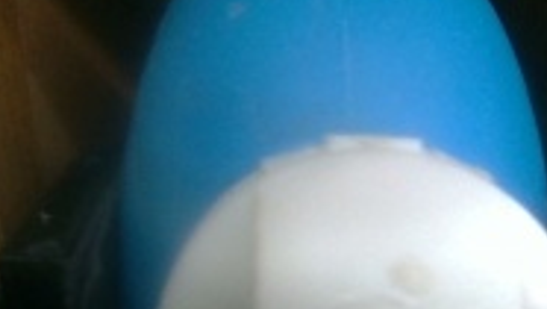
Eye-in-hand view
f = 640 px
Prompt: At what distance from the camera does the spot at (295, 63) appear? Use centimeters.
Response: approx. 6.7 centimeters

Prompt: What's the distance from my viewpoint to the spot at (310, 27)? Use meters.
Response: approx. 0.068 meters

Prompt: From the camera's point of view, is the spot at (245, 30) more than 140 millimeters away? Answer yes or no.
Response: no

